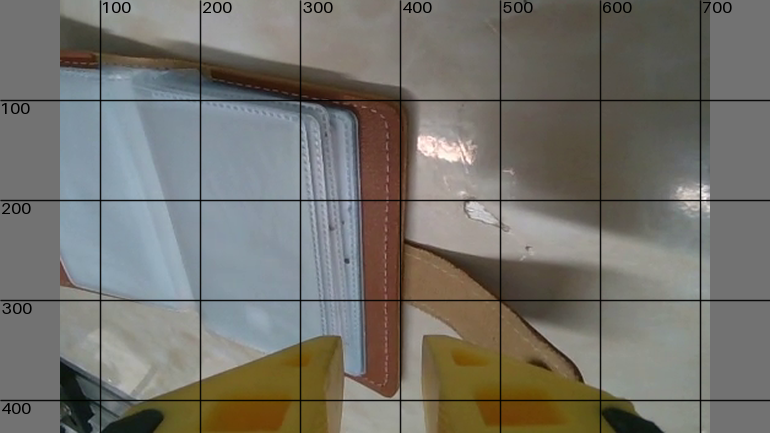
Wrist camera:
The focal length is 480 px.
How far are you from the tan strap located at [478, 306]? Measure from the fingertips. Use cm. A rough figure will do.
4 centimeters
